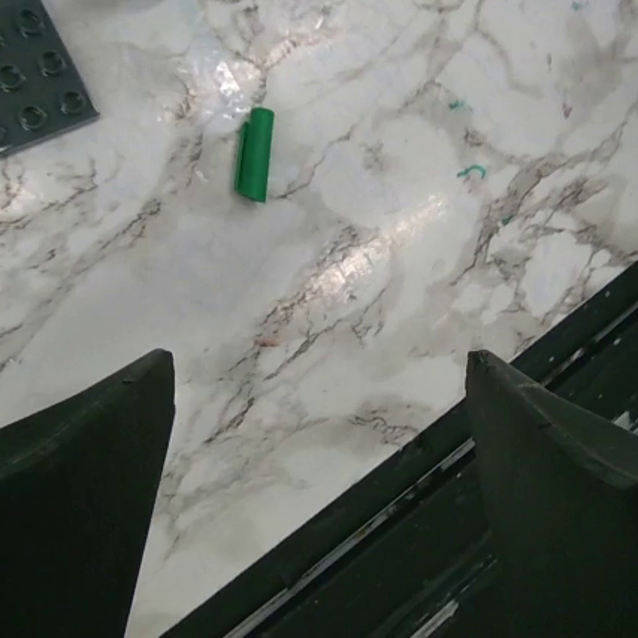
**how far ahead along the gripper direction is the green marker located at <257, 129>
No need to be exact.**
14 centimetres

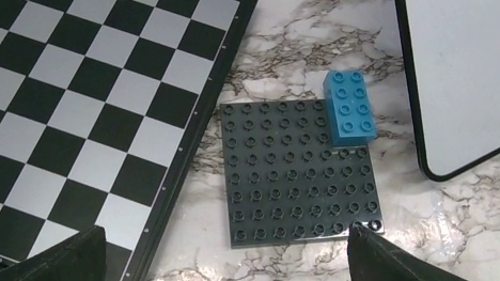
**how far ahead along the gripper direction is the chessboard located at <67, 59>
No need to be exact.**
23 centimetres

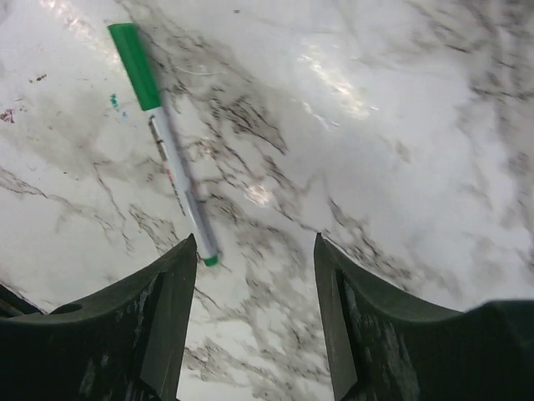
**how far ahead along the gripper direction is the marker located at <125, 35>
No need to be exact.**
8 centimetres

